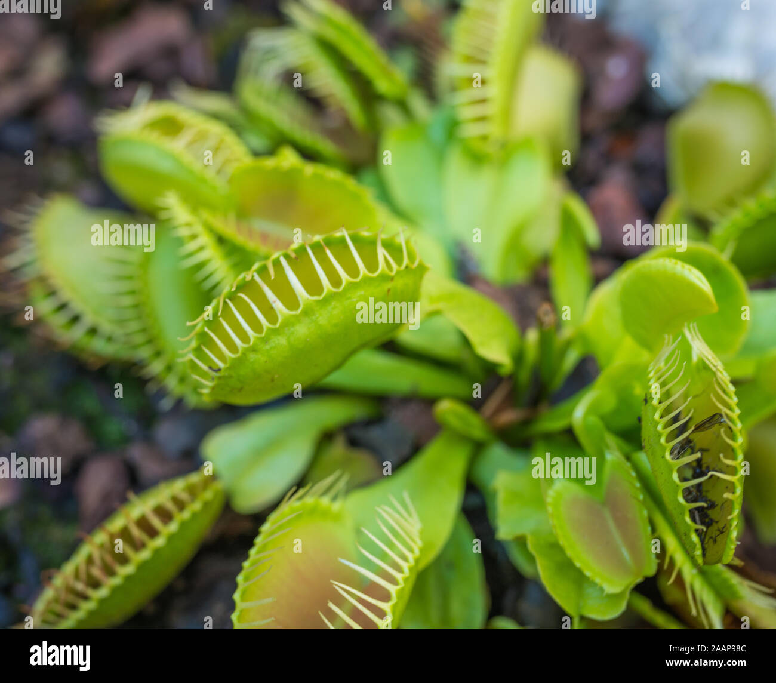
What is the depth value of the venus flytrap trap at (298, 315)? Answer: ~91 millimetres.
